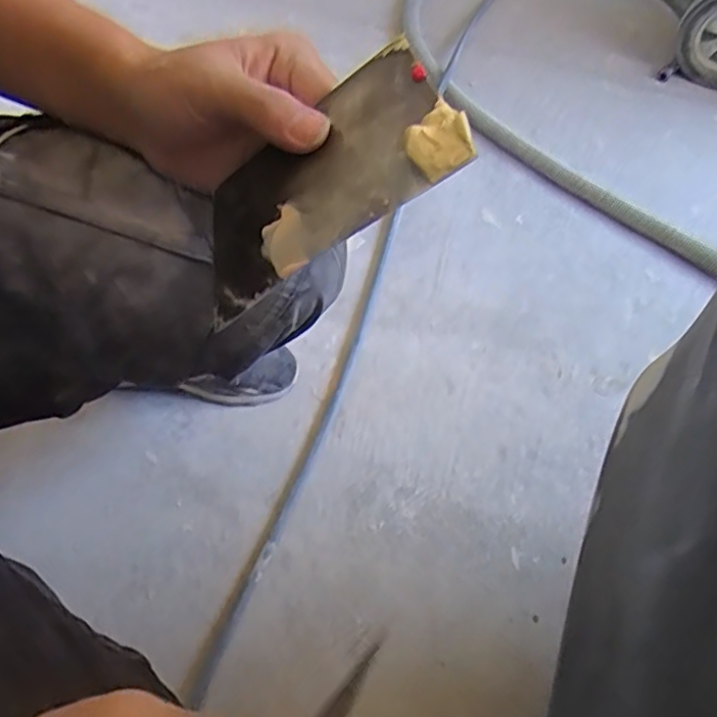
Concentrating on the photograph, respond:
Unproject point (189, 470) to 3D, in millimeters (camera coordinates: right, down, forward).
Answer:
(-197, 130, 734)

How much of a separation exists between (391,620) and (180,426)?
1.086 feet

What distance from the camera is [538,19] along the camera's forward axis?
1402 millimetres

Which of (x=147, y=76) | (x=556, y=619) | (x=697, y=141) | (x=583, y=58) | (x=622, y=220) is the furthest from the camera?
(x=583, y=58)

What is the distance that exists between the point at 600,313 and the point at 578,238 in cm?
14.9

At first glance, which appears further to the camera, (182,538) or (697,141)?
(697,141)

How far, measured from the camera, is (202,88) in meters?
0.275

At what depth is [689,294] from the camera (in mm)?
944

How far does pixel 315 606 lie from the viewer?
0.665 m

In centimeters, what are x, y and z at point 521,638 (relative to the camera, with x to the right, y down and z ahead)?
(17.2, 29.6, 66.8)

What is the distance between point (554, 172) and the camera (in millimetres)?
1049

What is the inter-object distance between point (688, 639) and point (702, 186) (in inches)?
43.13

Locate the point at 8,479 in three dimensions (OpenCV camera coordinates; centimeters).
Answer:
(-38.0, 13.2, 68.7)

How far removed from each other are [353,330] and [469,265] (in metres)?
0.205

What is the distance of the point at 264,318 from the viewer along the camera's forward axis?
0.373 meters

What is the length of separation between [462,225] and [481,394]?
304 millimetres

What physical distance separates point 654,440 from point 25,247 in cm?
34.3

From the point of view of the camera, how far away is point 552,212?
40.46 inches

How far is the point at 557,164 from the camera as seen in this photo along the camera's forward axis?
104.6 centimetres

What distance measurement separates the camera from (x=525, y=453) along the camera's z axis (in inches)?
30.97

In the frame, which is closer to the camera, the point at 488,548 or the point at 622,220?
the point at 488,548

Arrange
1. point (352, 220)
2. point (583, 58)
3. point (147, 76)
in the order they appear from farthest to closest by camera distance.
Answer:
point (583, 58)
point (147, 76)
point (352, 220)

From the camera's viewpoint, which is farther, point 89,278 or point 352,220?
point 89,278
